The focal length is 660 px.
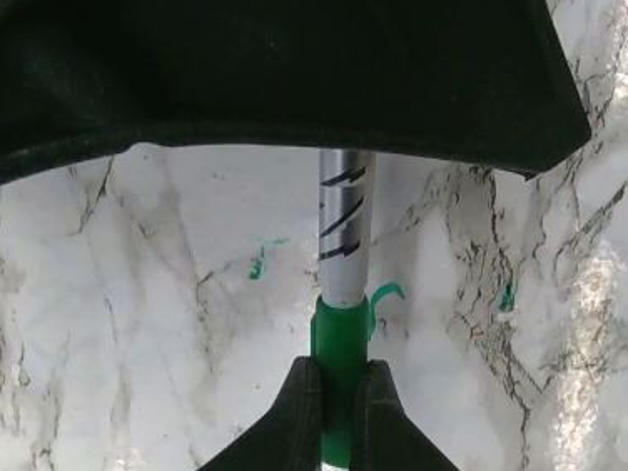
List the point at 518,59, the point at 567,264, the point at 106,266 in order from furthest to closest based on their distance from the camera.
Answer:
the point at 106,266, the point at 567,264, the point at 518,59

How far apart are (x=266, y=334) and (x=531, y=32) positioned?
114 millimetres

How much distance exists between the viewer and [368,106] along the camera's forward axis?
0.343 ft

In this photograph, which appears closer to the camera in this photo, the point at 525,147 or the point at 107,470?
the point at 525,147

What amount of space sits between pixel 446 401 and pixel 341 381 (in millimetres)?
64

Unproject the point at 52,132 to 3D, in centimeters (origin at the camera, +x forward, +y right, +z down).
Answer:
(8.4, -3.2, -1.2)

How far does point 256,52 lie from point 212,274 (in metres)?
0.104

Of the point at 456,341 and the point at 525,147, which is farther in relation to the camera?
the point at 456,341

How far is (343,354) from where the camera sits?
133 mm

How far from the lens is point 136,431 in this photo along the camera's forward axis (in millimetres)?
201

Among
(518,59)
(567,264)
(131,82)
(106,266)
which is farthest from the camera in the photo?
(106,266)

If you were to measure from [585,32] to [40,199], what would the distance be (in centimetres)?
15.7

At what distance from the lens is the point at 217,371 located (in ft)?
0.635

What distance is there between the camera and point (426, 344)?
0.181 meters

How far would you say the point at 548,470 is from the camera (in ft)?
0.586

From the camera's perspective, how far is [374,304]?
0.183m

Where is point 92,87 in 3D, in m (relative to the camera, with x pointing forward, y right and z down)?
(0.084, -0.027, -0.018)

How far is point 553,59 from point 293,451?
0.078m

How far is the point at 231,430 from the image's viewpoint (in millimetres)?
195

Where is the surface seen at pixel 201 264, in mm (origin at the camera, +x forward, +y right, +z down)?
(191, -32, 9)

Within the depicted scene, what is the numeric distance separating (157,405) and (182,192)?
64mm

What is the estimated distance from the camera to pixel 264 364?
0.626ft

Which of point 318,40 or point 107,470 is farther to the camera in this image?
point 107,470
